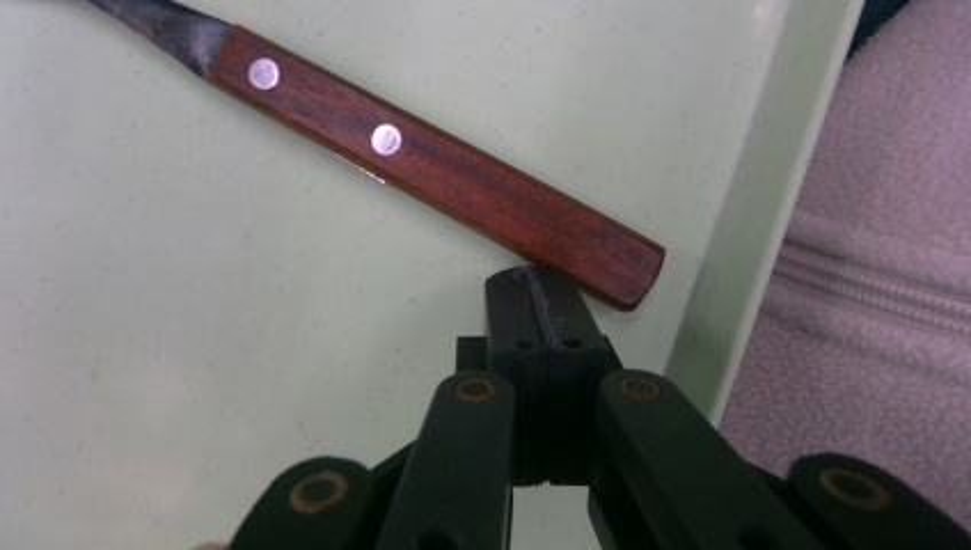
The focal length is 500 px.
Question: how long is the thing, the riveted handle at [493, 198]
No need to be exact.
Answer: 10 cm

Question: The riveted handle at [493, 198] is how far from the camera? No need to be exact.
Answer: 11 cm

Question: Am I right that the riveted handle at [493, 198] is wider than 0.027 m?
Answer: no

